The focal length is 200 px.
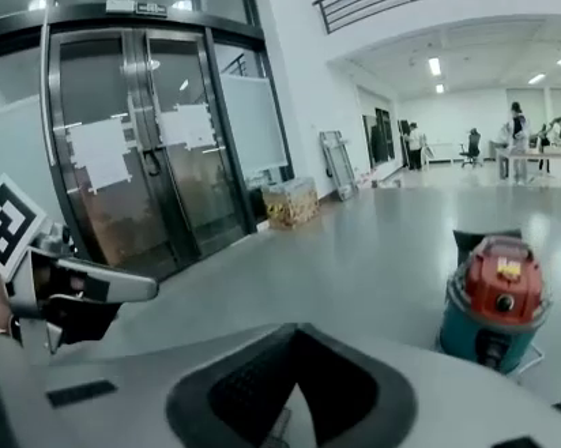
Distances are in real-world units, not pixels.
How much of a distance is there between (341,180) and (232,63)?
2.311 metres

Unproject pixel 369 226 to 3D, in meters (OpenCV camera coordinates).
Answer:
(0.896, 0.028, 1.951)

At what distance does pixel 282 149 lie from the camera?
2.879 metres

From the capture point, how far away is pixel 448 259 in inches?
43.75

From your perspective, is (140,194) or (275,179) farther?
(275,179)

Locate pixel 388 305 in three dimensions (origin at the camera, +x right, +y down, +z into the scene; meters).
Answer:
(0.549, 0.423, 0.929)

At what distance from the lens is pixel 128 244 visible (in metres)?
1.607

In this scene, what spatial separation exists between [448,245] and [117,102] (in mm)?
2959

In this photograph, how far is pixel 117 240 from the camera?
1.540 m

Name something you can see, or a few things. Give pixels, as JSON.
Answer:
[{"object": "red-topped vacuum cleaner", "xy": [496, 298]}]

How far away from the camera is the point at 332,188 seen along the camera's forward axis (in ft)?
10.752

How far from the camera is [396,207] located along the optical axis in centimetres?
229.3

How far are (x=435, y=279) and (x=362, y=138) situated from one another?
3905mm

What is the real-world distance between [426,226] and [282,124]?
2272 mm

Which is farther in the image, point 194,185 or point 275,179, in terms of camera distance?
point 275,179

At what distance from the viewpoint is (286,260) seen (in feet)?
5.561

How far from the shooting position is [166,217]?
6.025 ft

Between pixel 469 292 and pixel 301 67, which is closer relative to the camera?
pixel 469 292
